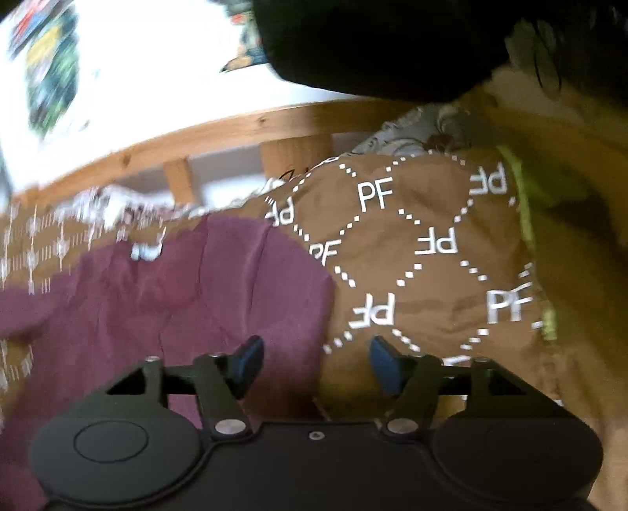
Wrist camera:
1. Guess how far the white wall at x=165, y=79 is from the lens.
43cm
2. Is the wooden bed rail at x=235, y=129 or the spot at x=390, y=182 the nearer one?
The spot at x=390, y=182
